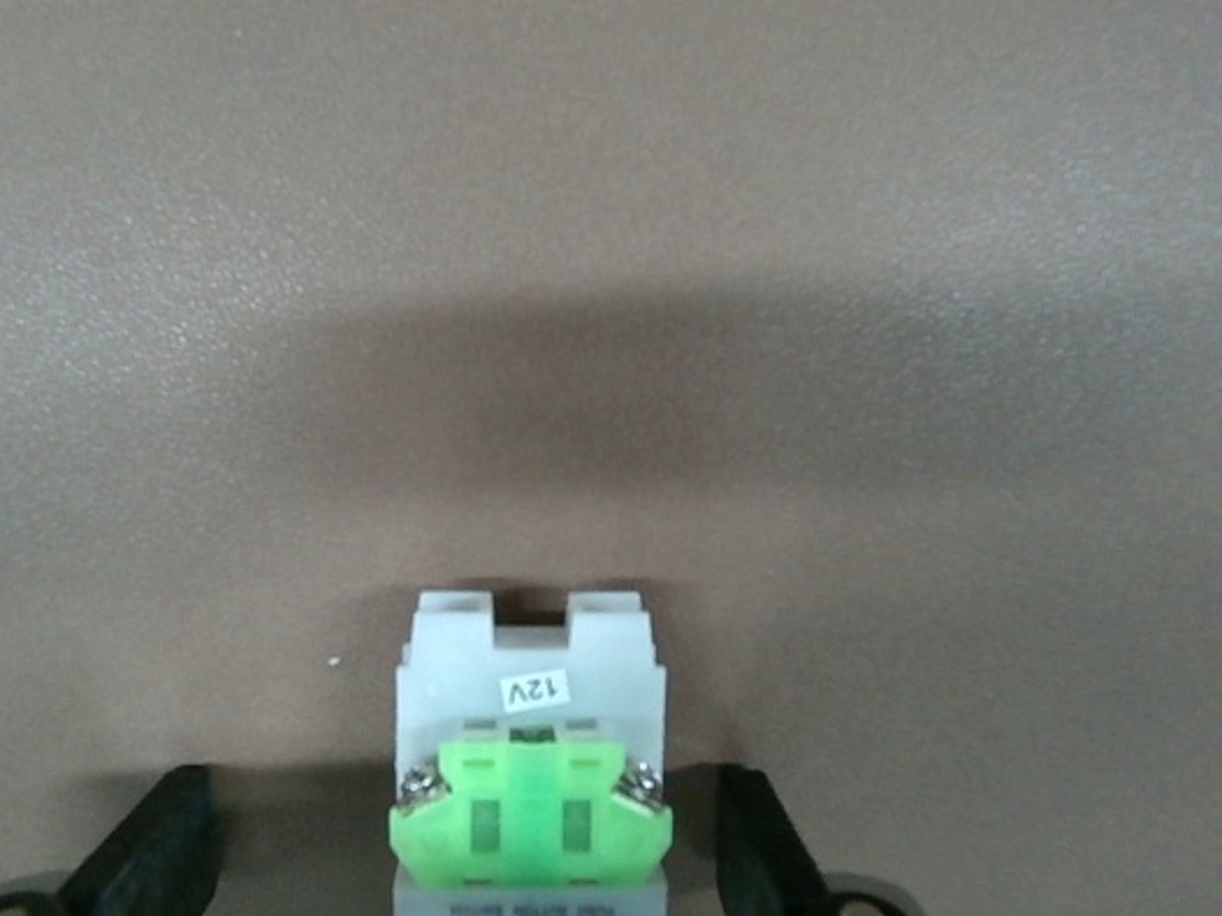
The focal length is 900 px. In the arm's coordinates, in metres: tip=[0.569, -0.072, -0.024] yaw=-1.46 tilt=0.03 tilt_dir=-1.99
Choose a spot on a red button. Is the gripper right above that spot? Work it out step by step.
Red button: pixel (529, 810)
Going straight down, the gripper lands at: (468, 825)
Error right in the image ≈ 0.010 m
Error up in the image ≈ 0.024 m
Image right, in the arm's axes = (cos(yaw), sin(yaw)) = (cos(-1.46), sin(-1.46)) = (0.111, -0.994)
Image up, in the arm's axes = (-sin(yaw), cos(yaw)) = (0.994, 0.111)
Move = error right · image right + error up · image up = 0.010 · (0.111, -0.994) + 0.024 · (0.994, 0.111) = (0.025, -0.007) m
Goal = tip + move = (0.569, -0.072) + (0.025, -0.007) = (0.594, -0.079) m
Distance to move = √(0.025² + (-0.007)²) = 0.026 m
Lined up (within 0.02 m)? 0.026 ≥ 0.02, so no
